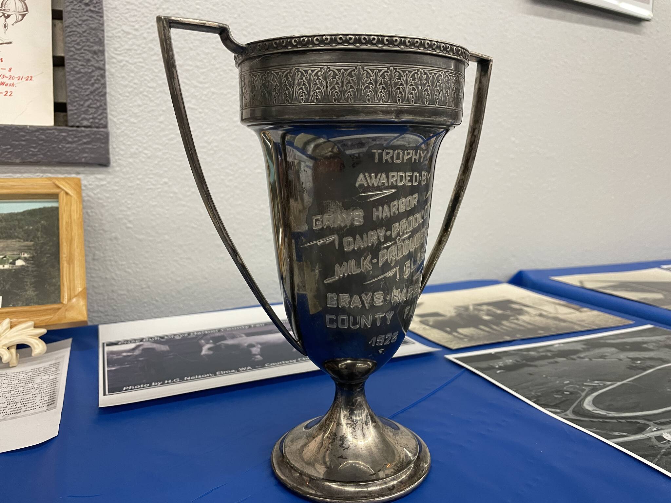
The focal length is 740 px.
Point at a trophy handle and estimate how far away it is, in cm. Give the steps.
Position in the image: (191, 147)
Edges: (172, 18), (298, 351)
Size in the image = sqrt((298 - 172)**2 + (351 - 18)**2) = 356 px
Actual size ~ 19.6 cm
Distance from the camera = focal length * actual size / size in the image = 740 * 19.6 / 356 = 40.7 cm
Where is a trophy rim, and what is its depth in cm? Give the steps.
Position in the image: (352, 45)
Edges: (245, 45), (468, 51)
Size in the image = sqrt((468 - 245)**2 + (51 - 45)**2) = 223 px
Actual size ~ 11.5 cm
Distance from the camera = focal length * actual size / size in the image = 740 * 11.5 / 223 = 38.2 cm
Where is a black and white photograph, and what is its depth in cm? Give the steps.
Position in the image: (199, 355)
Edges: (102, 363), (432, 349)
Size in the image = sqrt((432 - 102)**2 + (363 - 349)**2) = 330 px
Actual size ~ 27.7 cm
Distance from the camera = focal length * actual size / size in the image = 740 * 27.7 / 330 = 62.1 cm
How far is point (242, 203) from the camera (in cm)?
82.8
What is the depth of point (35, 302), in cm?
64.5
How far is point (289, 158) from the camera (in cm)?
41.3
